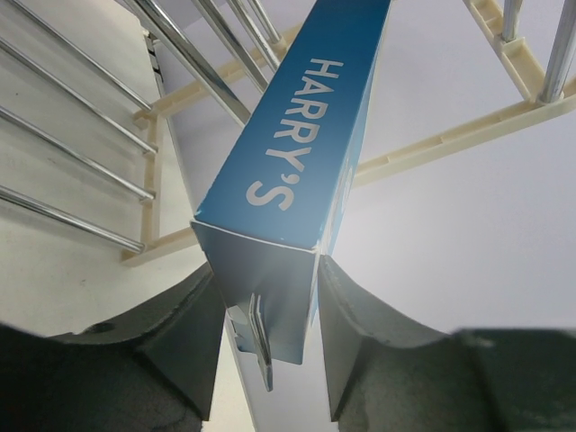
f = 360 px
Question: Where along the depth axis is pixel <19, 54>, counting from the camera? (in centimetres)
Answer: 28.5

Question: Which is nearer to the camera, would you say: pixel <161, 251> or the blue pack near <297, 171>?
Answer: blue pack near <297, 171>

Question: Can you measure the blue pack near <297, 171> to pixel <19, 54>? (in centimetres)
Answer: 31.5

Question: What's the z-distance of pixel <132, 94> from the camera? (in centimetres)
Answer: 39.1

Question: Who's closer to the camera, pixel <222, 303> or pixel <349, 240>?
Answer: pixel <222, 303>

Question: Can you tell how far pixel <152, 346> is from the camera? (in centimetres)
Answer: 6.1

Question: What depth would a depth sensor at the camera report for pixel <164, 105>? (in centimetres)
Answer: 39.8

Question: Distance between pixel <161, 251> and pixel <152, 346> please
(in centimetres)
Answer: 26.8

